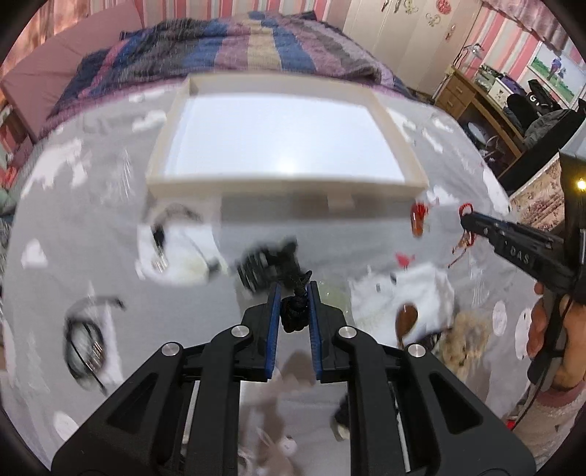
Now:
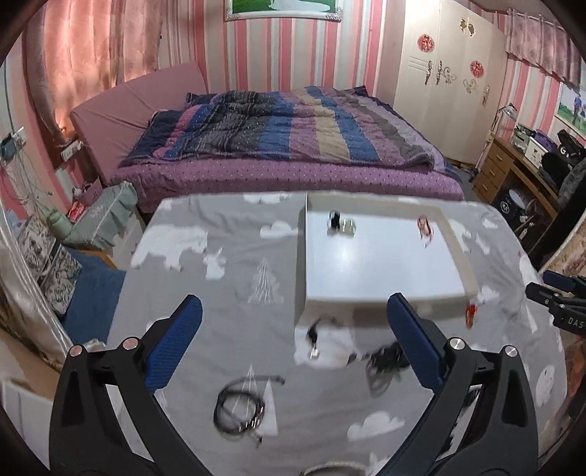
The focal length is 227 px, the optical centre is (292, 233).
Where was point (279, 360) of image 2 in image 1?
[121, 275]
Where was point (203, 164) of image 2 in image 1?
[124, 92]
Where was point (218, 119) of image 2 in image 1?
[146, 49]
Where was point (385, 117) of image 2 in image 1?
[330, 36]
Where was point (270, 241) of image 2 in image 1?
[139, 132]
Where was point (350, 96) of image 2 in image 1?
[296, 19]
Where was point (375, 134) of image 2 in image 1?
[315, 48]
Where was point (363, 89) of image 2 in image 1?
[312, 14]
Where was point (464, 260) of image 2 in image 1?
[406, 147]
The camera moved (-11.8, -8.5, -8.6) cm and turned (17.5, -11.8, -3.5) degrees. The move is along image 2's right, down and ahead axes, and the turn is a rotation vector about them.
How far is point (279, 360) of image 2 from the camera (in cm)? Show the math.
Match in image 1: (121, 275)
Lens distortion: too large to triangulate
Depth by eye ≈ 26.9 cm
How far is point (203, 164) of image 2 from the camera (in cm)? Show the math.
Match in image 1: (124, 92)
Lens distortion: too large to triangulate
Depth by eye ≈ 111.1 cm
